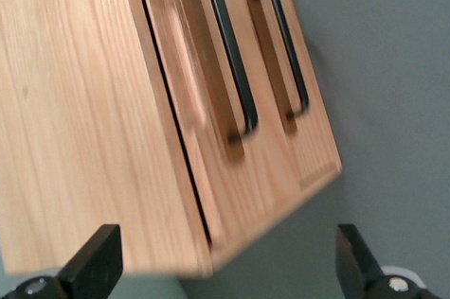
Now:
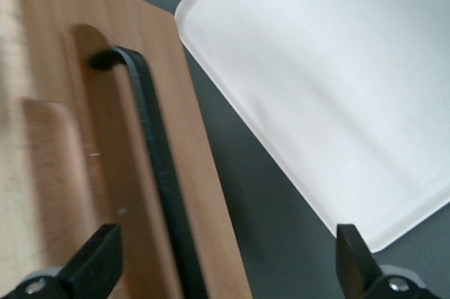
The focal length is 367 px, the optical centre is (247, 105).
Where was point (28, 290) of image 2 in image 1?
on the gripper
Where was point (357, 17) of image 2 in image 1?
out of view
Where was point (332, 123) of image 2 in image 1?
out of view
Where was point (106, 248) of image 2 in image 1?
on the gripper
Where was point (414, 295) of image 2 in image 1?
on the gripper
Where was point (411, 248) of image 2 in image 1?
out of view
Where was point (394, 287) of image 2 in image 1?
on the gripper
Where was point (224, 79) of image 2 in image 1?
out of view
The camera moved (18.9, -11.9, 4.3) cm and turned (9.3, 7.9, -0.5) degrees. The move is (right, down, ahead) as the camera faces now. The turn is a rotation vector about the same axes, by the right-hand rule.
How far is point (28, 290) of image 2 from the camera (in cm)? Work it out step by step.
Same point in image 1: it moves with the camera, so can't triangulate
Estimated depth ≈ 9.5 cm
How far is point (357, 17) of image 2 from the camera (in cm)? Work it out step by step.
Same point in image 1: out of view, so can't triangulate
Estimated depth ≈ 41.1 cm
